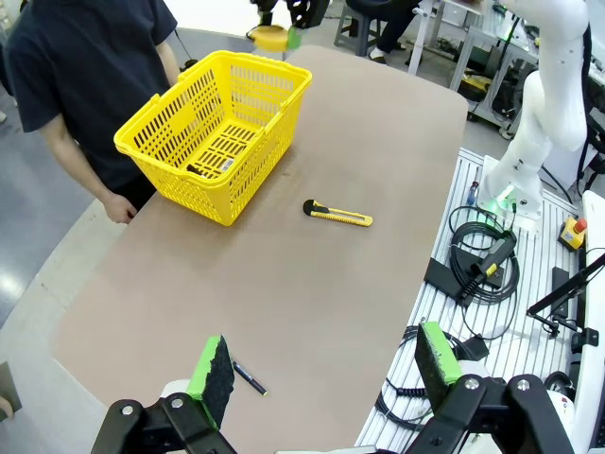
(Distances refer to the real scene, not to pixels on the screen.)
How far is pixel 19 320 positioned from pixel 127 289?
1.470 metres

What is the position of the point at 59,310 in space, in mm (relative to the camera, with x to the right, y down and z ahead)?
(-1245, 412, 1420)

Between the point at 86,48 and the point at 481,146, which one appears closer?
the point at 86,48

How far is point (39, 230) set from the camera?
1.659 meters

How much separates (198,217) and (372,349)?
431 mm

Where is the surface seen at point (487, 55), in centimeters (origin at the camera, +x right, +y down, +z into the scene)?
(148.0, -139.3, 219.2)

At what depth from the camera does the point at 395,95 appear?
3.074ft

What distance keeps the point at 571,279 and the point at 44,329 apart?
2082 mm

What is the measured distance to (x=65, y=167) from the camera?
717 millimetres

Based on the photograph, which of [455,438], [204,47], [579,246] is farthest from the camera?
[204,47]

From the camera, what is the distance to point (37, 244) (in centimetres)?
160.6

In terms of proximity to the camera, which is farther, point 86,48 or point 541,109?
point 541,109

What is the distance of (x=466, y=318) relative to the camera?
73.8 cm

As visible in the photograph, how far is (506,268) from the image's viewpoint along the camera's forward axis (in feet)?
2.647

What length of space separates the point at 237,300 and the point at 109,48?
0.624 metres

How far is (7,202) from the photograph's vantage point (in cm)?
175.9

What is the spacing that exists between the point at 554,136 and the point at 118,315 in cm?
101.3

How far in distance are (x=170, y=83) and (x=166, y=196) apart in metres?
0.422

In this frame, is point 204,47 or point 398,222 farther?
point 204,47

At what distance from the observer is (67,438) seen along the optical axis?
110.1 centimetres

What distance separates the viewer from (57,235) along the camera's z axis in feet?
5.388

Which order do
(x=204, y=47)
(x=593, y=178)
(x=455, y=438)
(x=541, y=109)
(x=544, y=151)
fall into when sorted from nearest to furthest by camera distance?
(x=455, y=438), (x=541, y=109), (x=544, y=151), (x=593, y=178), (x=204, y=47)

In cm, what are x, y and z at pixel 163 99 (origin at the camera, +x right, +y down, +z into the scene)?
(-27.6, -26.1, 61.4)
